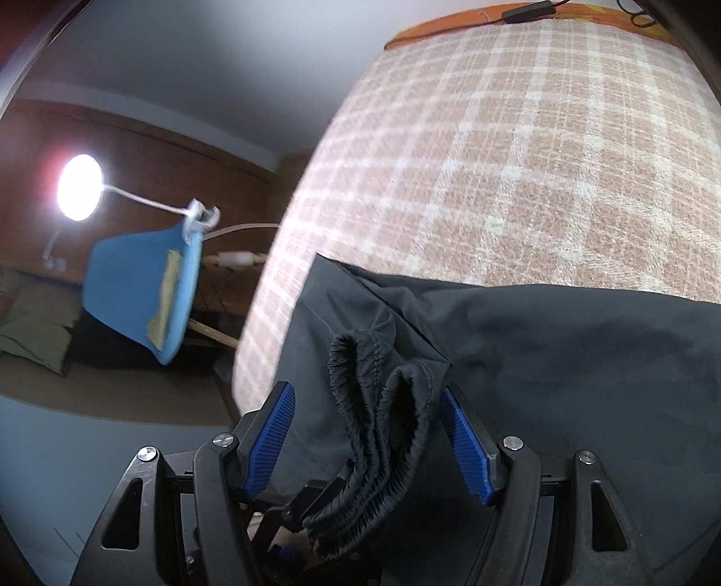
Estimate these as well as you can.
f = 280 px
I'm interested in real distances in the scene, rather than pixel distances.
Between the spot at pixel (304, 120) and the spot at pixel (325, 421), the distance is 98.5 centimeters.
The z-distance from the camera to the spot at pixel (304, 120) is 79.4 centimeters.
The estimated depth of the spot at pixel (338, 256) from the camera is 23.6 centimeters.
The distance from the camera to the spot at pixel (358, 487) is 9.4 centimeters.
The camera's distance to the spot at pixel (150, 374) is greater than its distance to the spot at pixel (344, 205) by 89.5 centimeters.
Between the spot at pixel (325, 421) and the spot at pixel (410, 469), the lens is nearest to the spot at pixel (410, 469).
